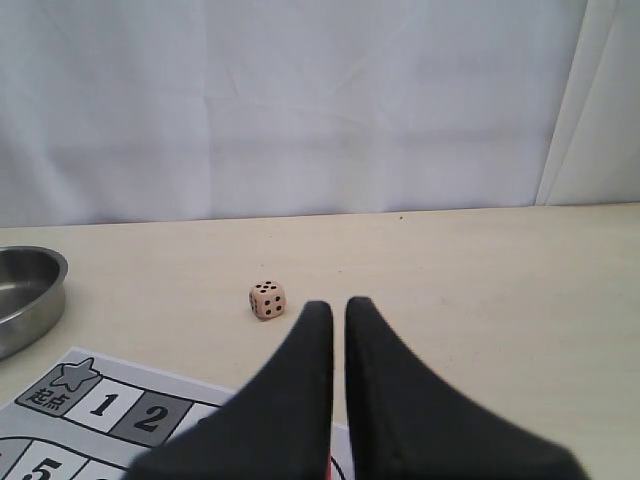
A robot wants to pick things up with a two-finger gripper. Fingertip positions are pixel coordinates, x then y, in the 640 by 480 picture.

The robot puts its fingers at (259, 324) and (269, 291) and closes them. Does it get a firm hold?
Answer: Yes

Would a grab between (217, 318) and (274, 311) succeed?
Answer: No

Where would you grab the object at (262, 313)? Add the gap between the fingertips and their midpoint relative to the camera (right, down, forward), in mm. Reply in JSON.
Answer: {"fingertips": [[240, 310], [296, 304]], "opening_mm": 57, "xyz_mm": [-52, 89, 506]}

